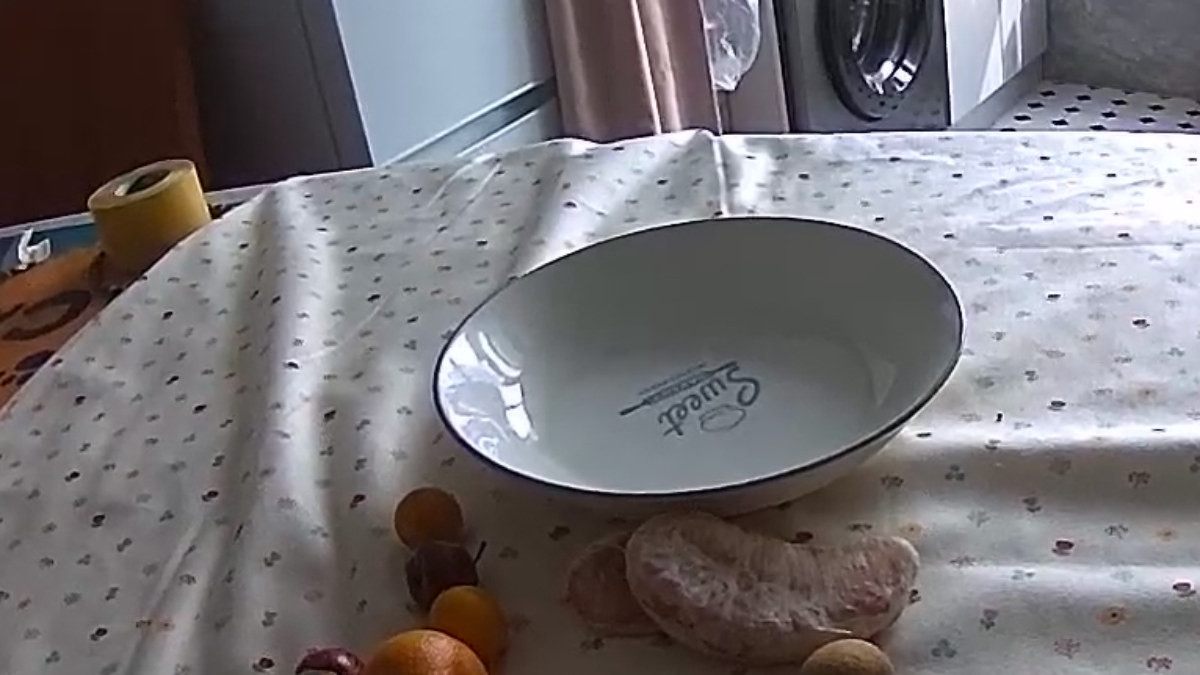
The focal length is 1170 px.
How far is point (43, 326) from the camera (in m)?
0.655
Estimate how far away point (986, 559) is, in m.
0.377
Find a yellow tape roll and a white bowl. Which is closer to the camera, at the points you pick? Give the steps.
Yellow tape roll: at (143, 213), depth ≈ 68.6 cm
White bowl: at (716, 362), depth ≈ 48.8 cm
Depths: 48.8 < 68.6
Closer to the camera: white bowl
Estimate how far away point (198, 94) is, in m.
1.291
